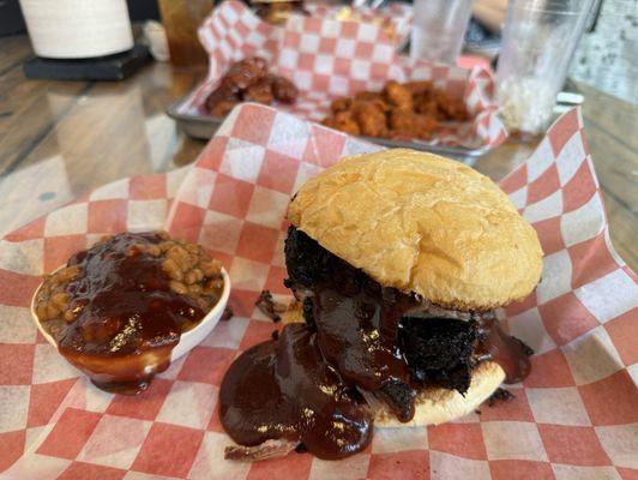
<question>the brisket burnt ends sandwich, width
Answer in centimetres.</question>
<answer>That'd be about 11.2 centimetres.</answer>
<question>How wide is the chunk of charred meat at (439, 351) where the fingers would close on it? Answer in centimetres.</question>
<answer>Somewhere near 3.6 centimetres.</answer>
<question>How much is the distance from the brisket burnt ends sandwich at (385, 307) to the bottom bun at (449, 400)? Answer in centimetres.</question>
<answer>Straight line: 5.3 centimetres.</answer>
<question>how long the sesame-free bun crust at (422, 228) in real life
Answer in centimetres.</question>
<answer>close to 10.3 centimetres</answer>
